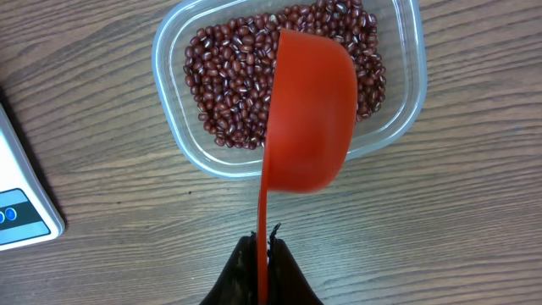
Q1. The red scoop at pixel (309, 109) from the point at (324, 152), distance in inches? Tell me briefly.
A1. The distance is about 0.6 inches.

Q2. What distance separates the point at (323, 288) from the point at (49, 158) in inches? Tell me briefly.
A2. About 12.0 inches, straight-line.

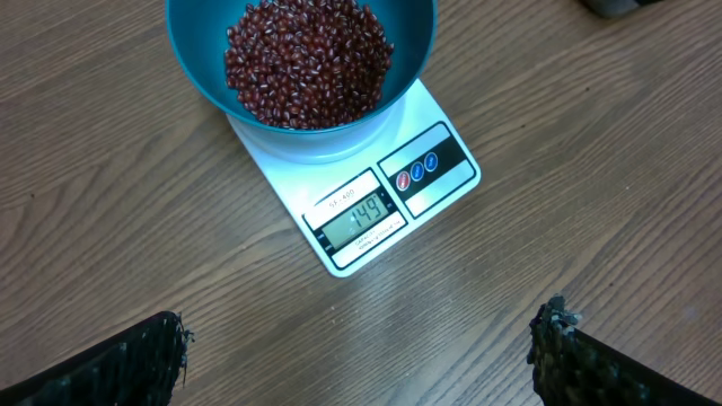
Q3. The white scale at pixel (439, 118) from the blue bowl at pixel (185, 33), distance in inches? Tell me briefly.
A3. The distance is about 7.7 inches.

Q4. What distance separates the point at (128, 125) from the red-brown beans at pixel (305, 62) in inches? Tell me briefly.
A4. About 6.6 inches, straight-line.

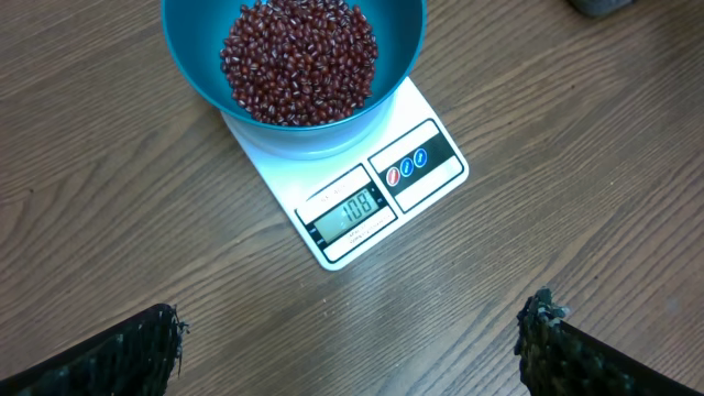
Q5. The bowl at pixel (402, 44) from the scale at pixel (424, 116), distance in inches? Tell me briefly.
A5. The distance is about 2.7 inches.

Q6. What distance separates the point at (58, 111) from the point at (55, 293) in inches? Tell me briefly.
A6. About 6.1 inches, straight-line.

